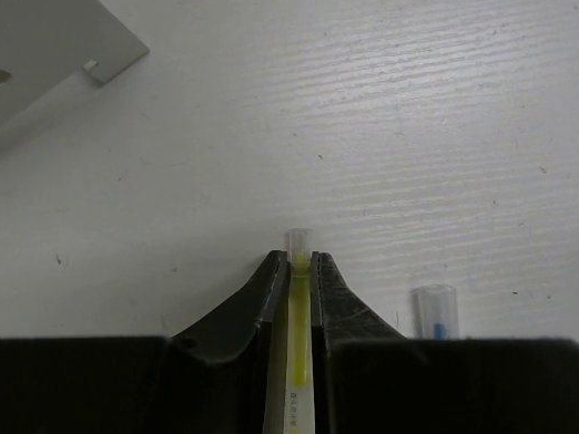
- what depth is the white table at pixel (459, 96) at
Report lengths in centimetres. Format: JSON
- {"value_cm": 14.6}
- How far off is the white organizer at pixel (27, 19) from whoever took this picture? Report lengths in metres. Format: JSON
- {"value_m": 0.099}
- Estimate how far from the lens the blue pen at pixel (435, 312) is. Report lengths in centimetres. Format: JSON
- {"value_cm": 15.3}
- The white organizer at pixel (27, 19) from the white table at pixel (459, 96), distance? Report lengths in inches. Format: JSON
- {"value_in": 5.0}
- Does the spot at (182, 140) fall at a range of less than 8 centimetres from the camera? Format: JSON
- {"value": false}
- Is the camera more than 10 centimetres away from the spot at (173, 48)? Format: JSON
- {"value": true}
